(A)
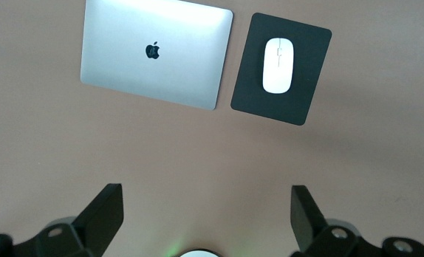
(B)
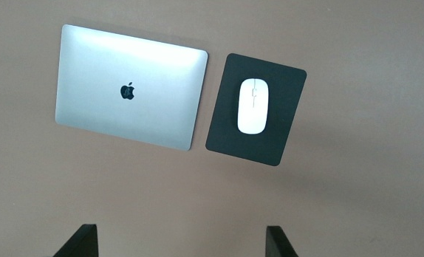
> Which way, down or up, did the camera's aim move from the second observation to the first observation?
down
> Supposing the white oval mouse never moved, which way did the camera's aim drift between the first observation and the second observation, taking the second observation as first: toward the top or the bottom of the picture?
the bottom
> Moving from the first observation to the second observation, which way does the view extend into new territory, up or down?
up
